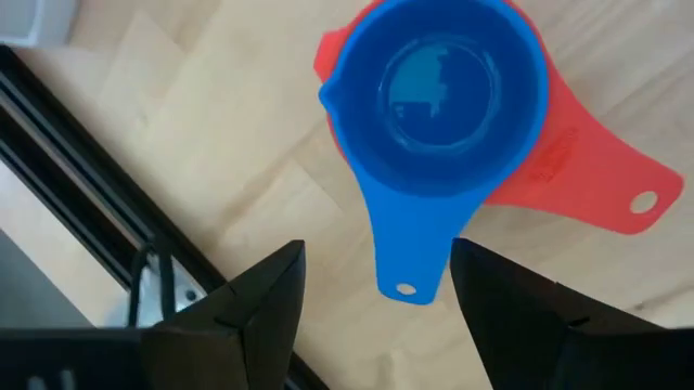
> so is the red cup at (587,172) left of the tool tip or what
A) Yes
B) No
B
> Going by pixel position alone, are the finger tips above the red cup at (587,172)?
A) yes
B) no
B
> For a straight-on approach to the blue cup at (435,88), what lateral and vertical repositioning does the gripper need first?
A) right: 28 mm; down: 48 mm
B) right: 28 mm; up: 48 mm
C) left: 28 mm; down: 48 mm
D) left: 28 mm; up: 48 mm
B
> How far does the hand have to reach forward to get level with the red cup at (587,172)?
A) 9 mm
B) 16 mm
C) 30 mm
C
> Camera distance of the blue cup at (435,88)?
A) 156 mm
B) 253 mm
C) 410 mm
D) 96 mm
A
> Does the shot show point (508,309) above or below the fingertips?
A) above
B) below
B
